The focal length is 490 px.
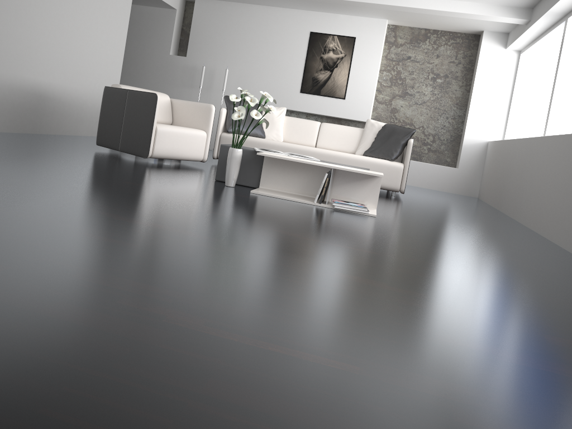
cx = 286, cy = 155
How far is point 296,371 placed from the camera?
1077 mm

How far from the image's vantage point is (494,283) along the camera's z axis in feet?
7.20

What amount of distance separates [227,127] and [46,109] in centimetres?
216

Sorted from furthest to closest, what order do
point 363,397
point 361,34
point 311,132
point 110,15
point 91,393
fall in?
point 361,34, point 110,15, point 311,132, point 363,397, point 91,393

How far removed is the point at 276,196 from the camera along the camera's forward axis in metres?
3.76

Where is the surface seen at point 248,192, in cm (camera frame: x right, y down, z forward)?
(-29, 29, 380)

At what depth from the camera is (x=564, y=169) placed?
3.93 m

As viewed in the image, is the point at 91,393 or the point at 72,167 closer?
the point at 91,393

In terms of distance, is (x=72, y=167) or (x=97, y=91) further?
(x=97, y=91)

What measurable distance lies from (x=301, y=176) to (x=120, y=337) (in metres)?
2.96

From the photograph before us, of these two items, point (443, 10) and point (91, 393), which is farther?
point (443, 10)

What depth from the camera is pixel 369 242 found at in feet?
8.65

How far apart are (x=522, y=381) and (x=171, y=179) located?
3014mm

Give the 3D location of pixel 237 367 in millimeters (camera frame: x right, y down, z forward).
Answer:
(-103, 453, 1052)

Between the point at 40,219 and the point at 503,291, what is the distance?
1.93m

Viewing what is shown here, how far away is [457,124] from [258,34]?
354 cm

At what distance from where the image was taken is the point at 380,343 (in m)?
1.31

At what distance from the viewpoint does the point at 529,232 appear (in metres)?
4.26

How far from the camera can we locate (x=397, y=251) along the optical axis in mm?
2544

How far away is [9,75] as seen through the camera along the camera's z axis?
5179 mm

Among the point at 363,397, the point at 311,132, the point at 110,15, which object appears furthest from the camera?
the point at 110,15

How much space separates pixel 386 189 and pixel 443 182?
8.21 ft

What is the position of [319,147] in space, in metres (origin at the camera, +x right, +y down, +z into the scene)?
(0.42, -0.10, 6.09)
